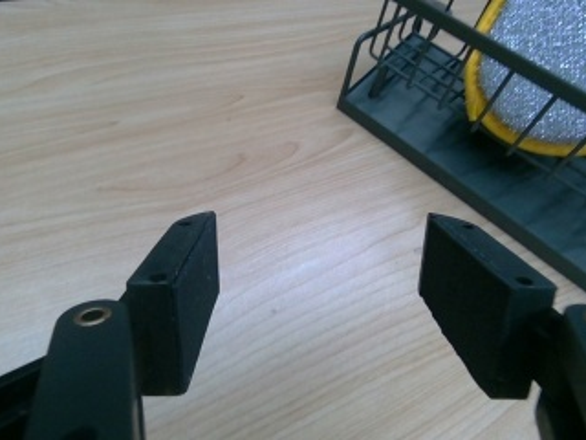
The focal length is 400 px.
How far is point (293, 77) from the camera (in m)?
0.346
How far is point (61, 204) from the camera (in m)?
0.240
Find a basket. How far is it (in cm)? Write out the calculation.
Pixel: (583, 235)
Opposite edges: (471, 206), (564, 81)
Span in the image = √((564 − 471)² + (206 − 81)²) = 156 px
Real span ≈ 9.9 cm
Distance = focal length × real span ÷ span in the image = 400 × 9.9 ÷ 156 = 25.4 cm
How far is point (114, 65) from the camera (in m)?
0.322
